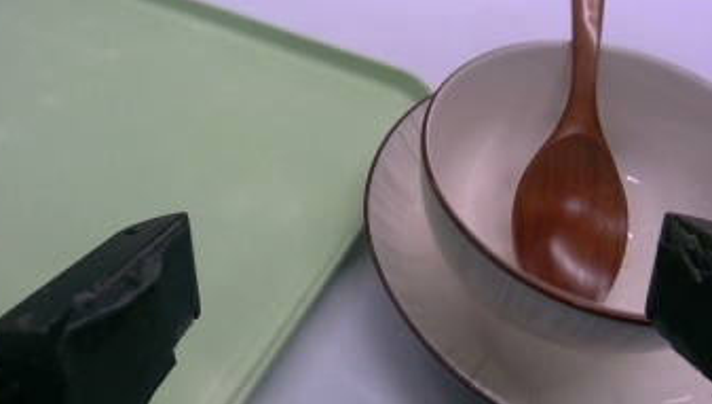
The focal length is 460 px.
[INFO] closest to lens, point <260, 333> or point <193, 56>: point <260, 333>
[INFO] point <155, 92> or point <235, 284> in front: point <235, 284>
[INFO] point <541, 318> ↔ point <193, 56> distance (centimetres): 26.2
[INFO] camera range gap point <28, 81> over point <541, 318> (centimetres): 16.3
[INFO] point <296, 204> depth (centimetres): 22.0
